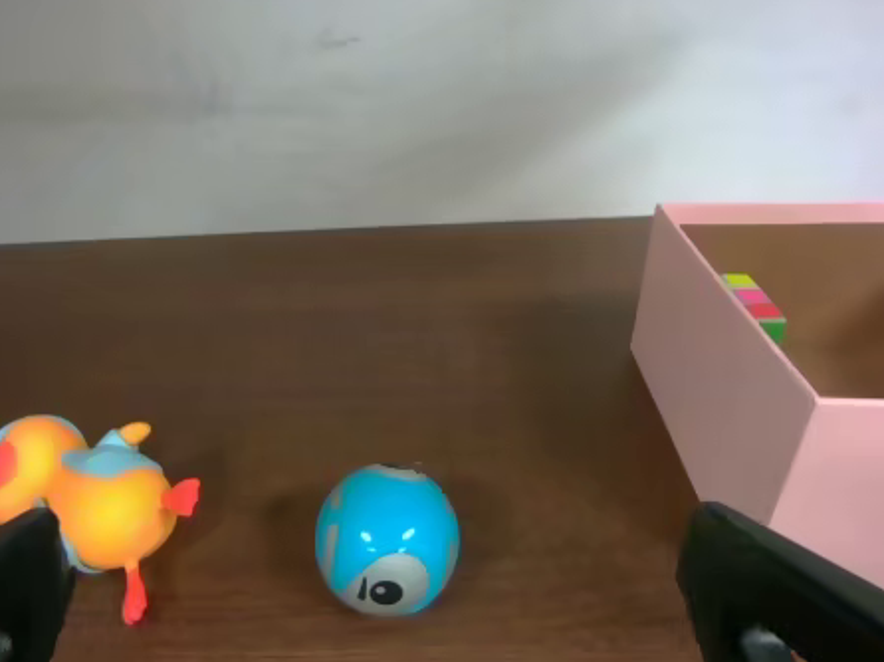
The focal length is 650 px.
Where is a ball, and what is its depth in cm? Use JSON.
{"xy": [385, 520], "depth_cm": 24.4}
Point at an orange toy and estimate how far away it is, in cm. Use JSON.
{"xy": [104, 488], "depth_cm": 27.3}
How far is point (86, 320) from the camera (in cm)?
49.4
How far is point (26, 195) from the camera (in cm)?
60.5
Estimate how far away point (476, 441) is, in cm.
36.0
